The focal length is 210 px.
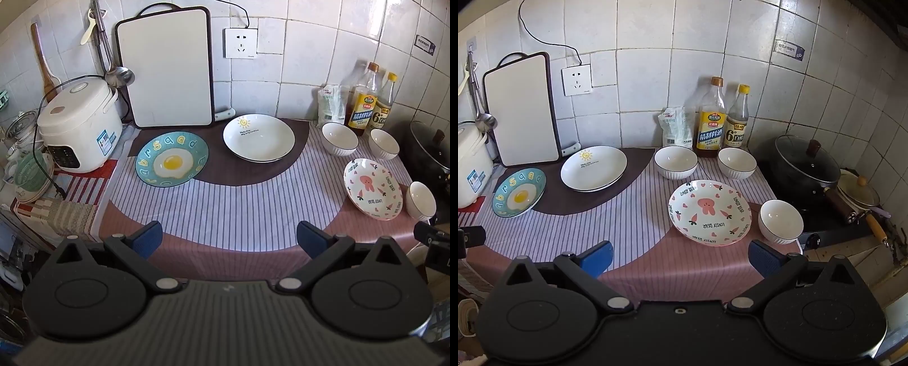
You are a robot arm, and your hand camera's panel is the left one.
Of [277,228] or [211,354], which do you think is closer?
[211,354]

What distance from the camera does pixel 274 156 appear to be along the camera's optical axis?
55.0 cm

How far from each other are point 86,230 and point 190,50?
54.9 centimetres

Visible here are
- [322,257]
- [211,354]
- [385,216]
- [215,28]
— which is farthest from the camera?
[215,28]

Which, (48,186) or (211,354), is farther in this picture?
(48,186)

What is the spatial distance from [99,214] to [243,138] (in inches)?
17.99

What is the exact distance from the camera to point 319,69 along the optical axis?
0.526 m

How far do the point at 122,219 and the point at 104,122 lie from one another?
283 millimetres

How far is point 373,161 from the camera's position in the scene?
50.2cm

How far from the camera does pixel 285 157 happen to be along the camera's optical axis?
22.13 inches

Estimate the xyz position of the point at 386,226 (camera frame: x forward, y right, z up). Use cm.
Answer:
(41.4, 41.3, -11.6)

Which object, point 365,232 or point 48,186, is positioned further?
point 48,186

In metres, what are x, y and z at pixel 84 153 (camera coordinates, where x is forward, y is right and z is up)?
(0.482, -0.387, 0.077)

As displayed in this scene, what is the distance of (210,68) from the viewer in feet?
1.703

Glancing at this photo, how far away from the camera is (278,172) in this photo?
53.2cm

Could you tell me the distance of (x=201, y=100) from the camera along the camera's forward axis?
58.6cm

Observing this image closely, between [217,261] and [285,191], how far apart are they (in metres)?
0.229

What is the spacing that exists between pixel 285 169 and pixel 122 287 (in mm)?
521

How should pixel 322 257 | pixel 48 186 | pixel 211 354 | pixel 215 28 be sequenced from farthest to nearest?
pixel 48 186, pixel 215 28, pixel 322 257, pixel 211 354

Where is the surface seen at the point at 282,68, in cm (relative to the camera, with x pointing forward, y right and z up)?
(54.1, 17.1, 34.0)

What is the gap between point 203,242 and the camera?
0.427m

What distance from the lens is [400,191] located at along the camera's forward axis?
0.431 m

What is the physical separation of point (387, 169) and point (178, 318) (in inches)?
28.48
